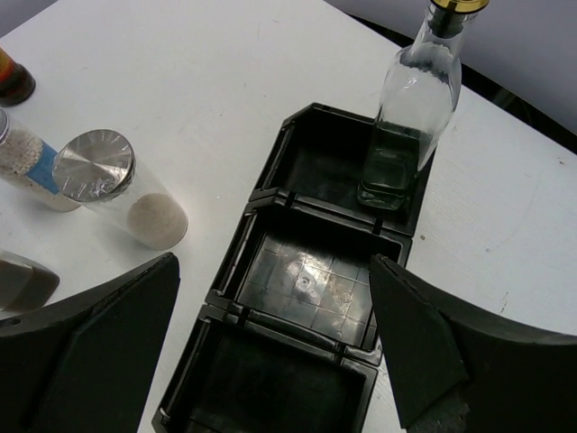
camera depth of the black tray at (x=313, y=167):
0.455 metres
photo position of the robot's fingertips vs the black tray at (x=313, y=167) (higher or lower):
lower
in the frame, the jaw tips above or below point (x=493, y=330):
above
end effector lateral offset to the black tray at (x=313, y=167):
0.036 metres right
